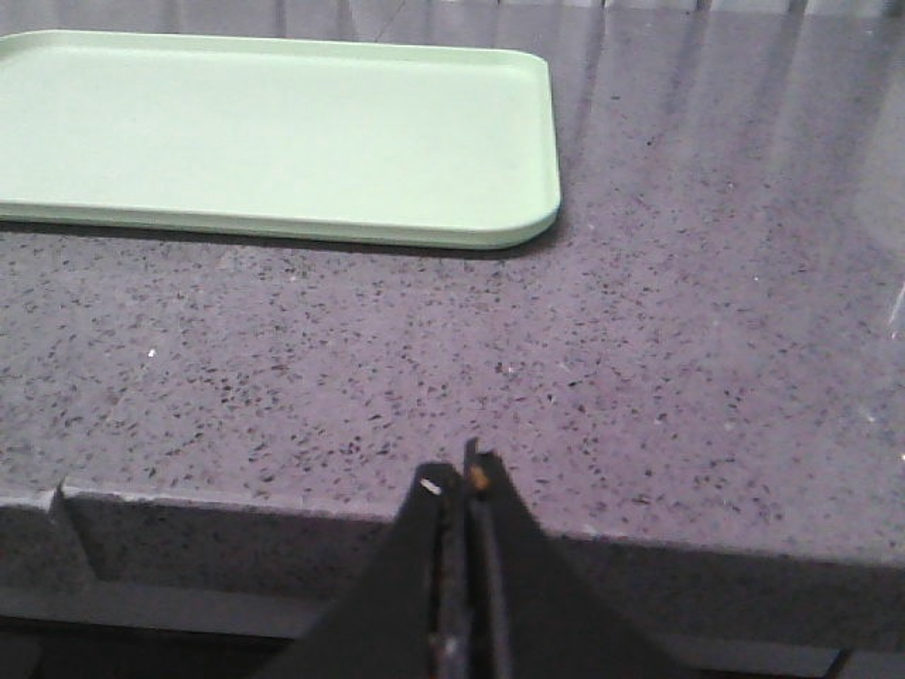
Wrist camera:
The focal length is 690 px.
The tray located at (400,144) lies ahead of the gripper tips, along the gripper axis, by 28.3cm.
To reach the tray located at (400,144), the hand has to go left.
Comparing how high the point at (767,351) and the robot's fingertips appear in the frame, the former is higher.
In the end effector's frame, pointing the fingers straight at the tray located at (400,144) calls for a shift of 3.0cm left and 2.9cm up.
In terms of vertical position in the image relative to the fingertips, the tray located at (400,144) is further up.
